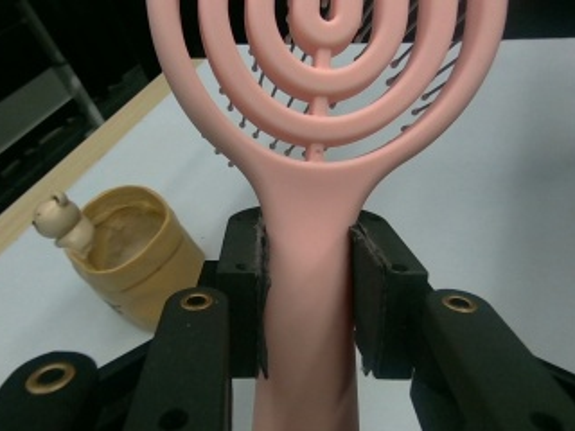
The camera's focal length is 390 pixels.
I need to know if the spot at 557,92 is closer than 68 cm to the camera.

Yes

Can you measure the spot at 340,345 to the handle at pixel 311,270?

1.8 cm

Calculate the distance from the spot at 13,90 to the spot at 574,200.

186.1 cm

How long would a straight line from the spot at 72,61 to the spot at 173,60 be?

194.3 cm

What is the direct line distance between the spot at 557,92 and the spot at 22,221?

56.3 cm

Range to the handle at pixel 311,270?

8.4 cm

distance camera the spot at 340,345

8.7 cm

What's the depth of the spot at 22,221 in this frame?

43.2 cm

